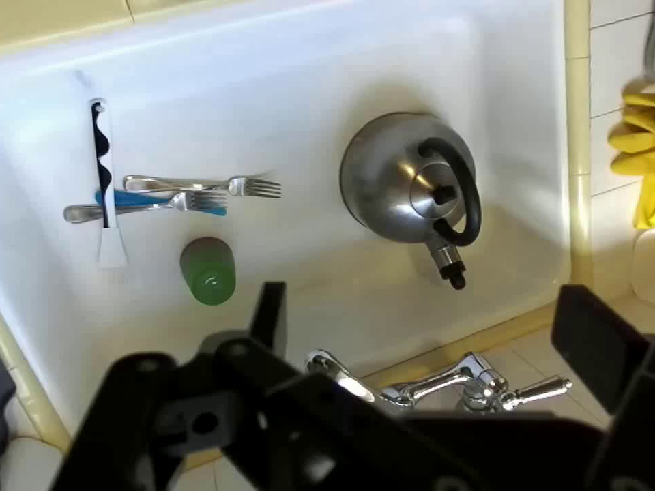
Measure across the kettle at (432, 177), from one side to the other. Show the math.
True size: about 17.5 cm
Edges: (390, 239), (460, 138)
Size in pixels = sqrt((460 - 390)^2 + (239 - 138)^2) = 123 px
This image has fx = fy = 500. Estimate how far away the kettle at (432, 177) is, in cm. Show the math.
Distance = focal length * true size / size in pixels = 500 * 17.5 / 123 = 71.1 cm
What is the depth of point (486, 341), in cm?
74.2
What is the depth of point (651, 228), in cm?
75.3
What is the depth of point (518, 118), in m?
0.73
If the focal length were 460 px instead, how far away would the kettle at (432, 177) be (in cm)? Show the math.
Distance = focal length * true size / size in pixels = 460 * 17.5 / 123 = 65.4 cm
